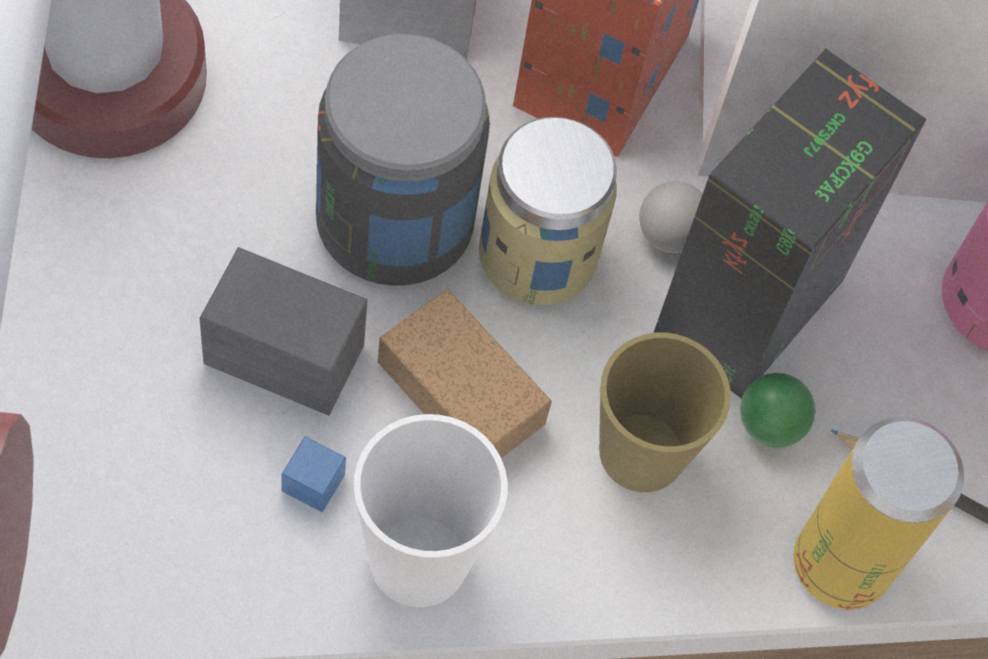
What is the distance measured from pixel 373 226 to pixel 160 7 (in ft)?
0.649

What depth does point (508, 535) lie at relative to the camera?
105.8cm

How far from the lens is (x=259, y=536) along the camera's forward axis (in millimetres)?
1046

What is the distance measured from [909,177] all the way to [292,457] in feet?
1.269

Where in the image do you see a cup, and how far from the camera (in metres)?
(658, 409), 1.084 metres

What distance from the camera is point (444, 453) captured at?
0.995 m

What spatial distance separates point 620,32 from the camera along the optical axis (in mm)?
1068

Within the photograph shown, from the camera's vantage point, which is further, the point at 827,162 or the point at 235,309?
the point at 235,309

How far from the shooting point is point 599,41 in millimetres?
1083

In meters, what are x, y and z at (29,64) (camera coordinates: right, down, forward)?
(-0.165, -0.094, 0.727)

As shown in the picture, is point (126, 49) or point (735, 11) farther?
point (735, 11)

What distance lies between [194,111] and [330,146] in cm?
14.9

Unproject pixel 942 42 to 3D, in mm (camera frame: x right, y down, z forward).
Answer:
(228, -146, 1037)

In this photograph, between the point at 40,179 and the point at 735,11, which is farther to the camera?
the point at 735,11

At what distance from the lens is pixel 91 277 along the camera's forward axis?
110.3cm

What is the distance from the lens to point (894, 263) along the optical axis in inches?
45.32

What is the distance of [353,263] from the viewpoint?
1101 mm

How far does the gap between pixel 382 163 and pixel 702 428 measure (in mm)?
213
